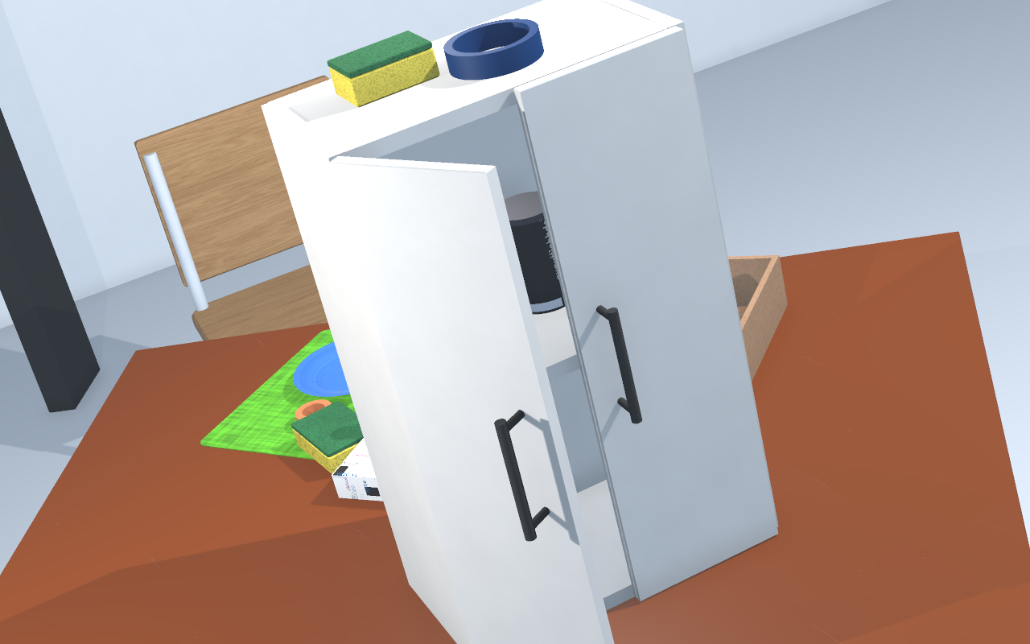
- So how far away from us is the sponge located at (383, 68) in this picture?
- 1.67 m
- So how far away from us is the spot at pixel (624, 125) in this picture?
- 1.68 m
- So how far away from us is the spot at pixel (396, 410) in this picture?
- 1.72 m
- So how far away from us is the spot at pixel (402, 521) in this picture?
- 1.91 m
